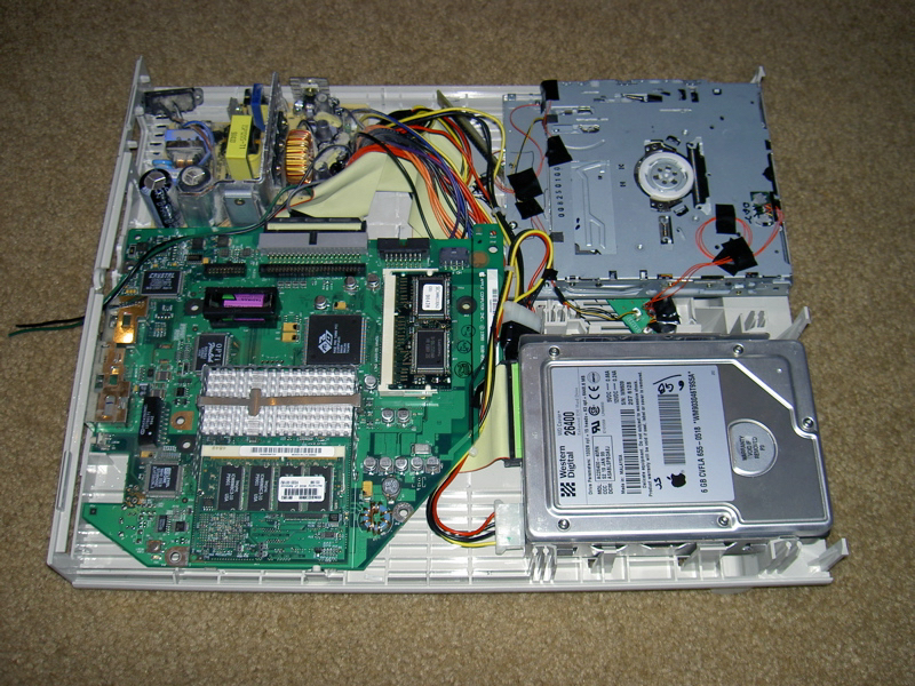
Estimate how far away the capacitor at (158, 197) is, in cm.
58.4
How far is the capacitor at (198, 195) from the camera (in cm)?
58.5
